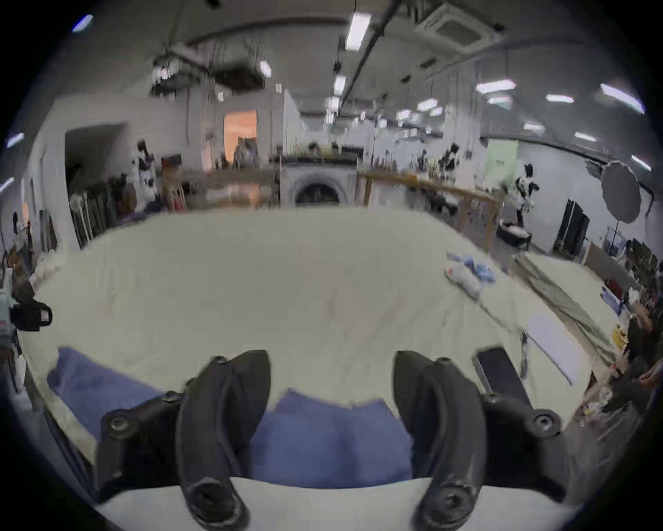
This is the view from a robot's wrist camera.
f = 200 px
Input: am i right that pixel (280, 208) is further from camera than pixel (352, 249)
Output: yes
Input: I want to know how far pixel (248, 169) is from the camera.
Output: 57.5 inches
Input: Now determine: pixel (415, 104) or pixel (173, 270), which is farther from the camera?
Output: pixel (415, 104)
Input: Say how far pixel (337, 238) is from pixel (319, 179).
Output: 36.4 inches
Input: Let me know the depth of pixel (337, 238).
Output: 25.9 inches
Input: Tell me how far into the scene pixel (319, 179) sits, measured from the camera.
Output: 54.7 inches
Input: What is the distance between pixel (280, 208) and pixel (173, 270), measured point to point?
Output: 25.8 inches
